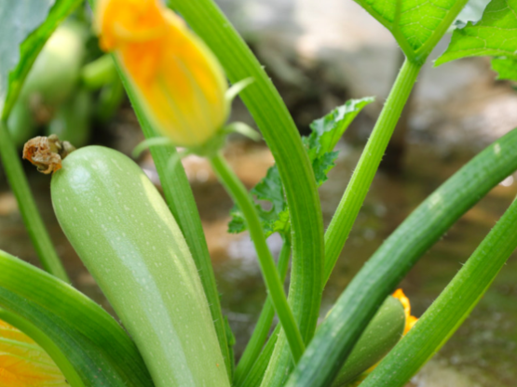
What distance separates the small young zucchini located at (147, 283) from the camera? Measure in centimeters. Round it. Approximately 47 cm.
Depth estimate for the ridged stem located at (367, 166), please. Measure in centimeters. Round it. The depth is 49 cm.
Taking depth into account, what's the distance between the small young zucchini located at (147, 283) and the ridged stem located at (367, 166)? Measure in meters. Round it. My estimate is 0.13 m.
